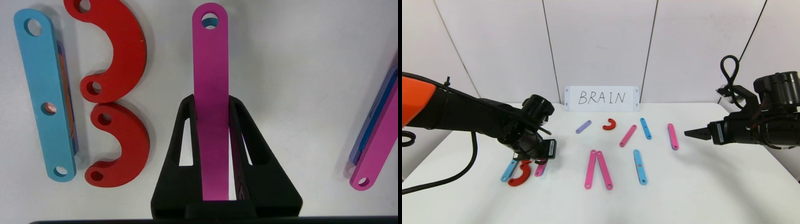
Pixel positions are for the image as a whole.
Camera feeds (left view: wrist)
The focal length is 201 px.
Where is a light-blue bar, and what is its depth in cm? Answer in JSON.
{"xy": [43, 93], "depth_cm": 12.9}
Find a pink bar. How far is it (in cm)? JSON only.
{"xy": [210, 68], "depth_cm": 11.1}
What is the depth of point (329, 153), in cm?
17.2
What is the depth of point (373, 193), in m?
0.190
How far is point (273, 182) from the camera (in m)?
0.072
